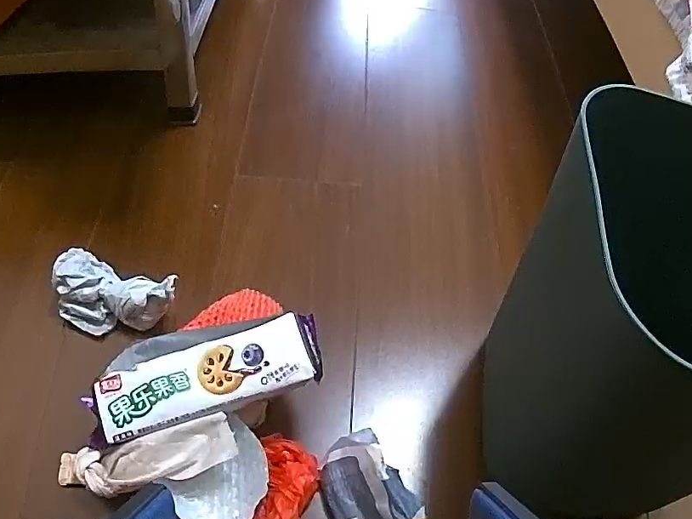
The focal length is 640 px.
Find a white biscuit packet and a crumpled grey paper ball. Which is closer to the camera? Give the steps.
White biscuit packet: at (207, 384), depth ≈ 44.4 cm
Crumpled grey paper ball: at (104, 300), depth ≈ 53.6 cm
Compare the depths: 44.4 < 53.6
Answer: white biscuit packet
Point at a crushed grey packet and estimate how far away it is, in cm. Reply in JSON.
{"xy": [377, 517], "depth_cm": 45.5}
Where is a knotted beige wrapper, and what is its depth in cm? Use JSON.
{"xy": [135, 465], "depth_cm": 44.4}
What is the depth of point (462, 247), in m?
0.628
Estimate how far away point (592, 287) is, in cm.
29.2
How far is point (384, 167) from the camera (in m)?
0.673
